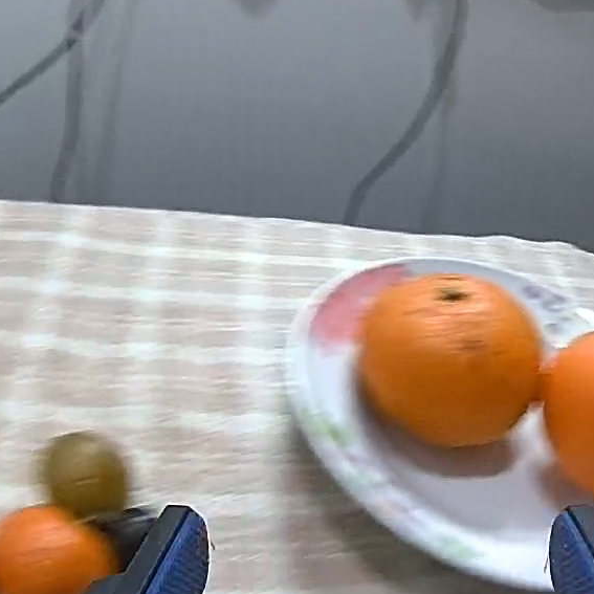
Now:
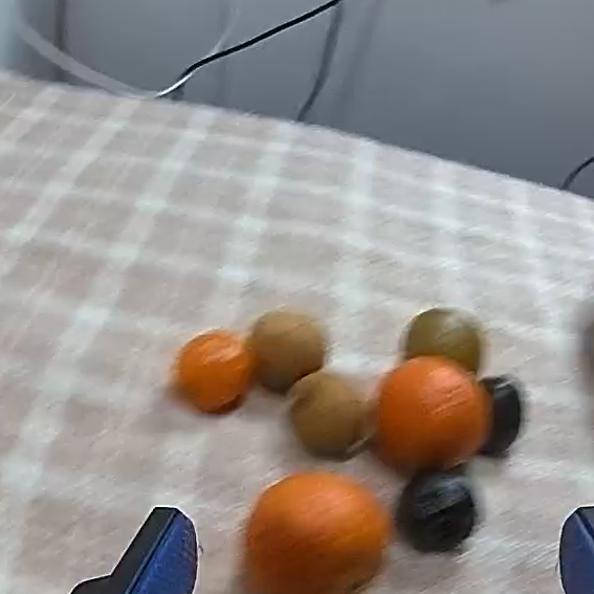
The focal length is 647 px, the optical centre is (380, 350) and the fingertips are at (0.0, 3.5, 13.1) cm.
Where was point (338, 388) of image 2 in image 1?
out of view
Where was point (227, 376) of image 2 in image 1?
out of view
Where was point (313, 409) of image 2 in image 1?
out of view
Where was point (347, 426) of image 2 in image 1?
out of view
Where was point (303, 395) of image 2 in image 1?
out of view
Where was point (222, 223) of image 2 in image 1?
out of view
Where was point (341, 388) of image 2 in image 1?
out of view
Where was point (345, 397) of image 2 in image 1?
out of view
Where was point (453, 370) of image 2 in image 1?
[50, 521]
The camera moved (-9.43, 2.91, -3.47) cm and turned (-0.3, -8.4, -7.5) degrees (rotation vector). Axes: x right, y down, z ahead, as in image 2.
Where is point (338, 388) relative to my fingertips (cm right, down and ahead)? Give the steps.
Match in image 1: out of view, so can't triangulate
Depth ≈ 20.5 cm
Right of the camera = (x - centre x) * depth / focal length = (338 - 380) * 20.5 / 647 = -1.3 cm
Down from the camera = (y - centre y) * depth / focal length = (388 - 350) * 20.5 / 647 = 1.2 cm
From the fingertips = (right, down, depth) - fingertips = (-1.3, 1.2, 20.5) - (0.0, 3.5, 13.1) = (-1.3, -2.3, 7.4) cm
Between the fingers? no
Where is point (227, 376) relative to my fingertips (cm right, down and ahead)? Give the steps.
Match in image 1: out of view, so can't triangulate
Depth ≈ 20.4 cm
Right of the camera = (x - centre x) * depth / focal length = (227 - 380) * 20.4 / 647 = -4.8 cm
Down from the camera = (y - centre y) * depth / focal length = (376 - 350) * 20.4 / 647 = 0.8 cm
From the fingertips = (right, down, depth) - fingertips = (-4.8, 0.8, 20.4) - (0.0, 3.5, 13.1) = (-4.8, -2.7, 7.3) cm
Between the fingers? no
